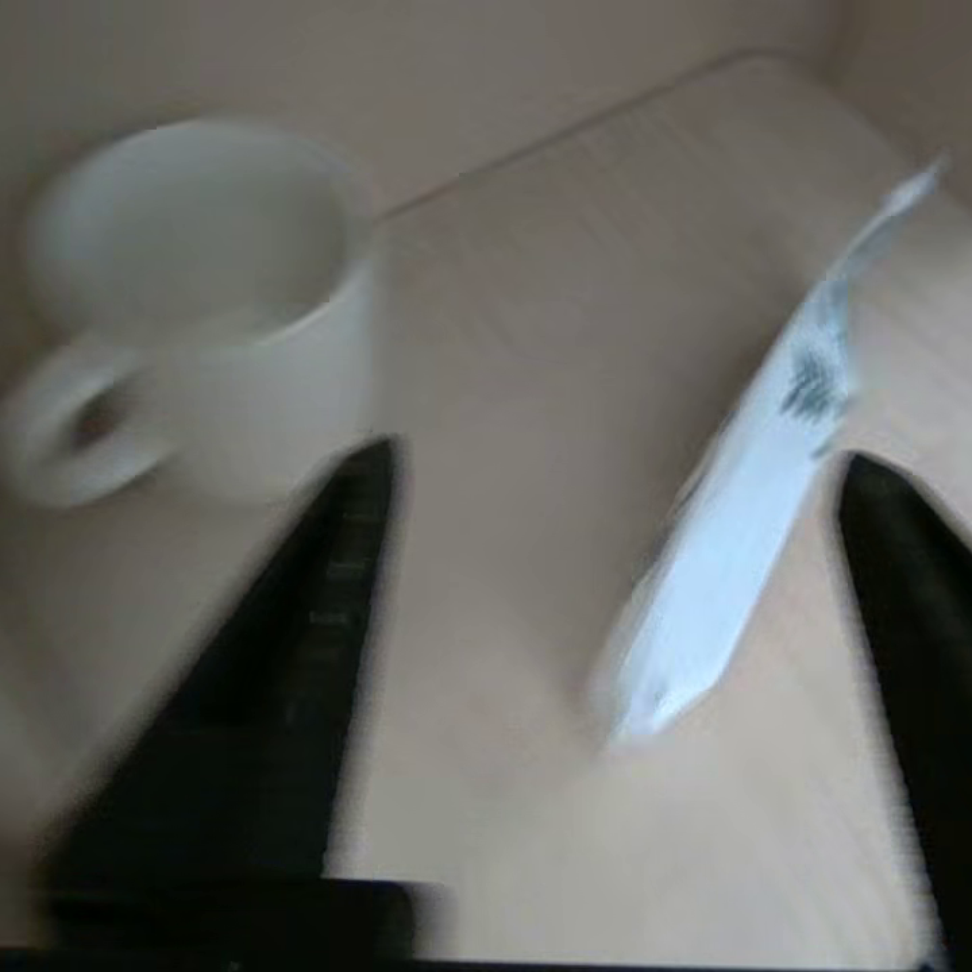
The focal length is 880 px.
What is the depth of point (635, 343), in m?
0.376
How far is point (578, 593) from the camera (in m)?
0.321
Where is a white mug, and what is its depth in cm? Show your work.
Location: (200, 234)
Edges: (179, 123), (179, 479)
Apparent size = 479 - 123 = 356 px
Real size: about 11.2 cm
Distance from the camera = focal length * real size / apparent size = 880 * 11.2 / 356 = 27.7 cm
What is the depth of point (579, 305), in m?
0.381
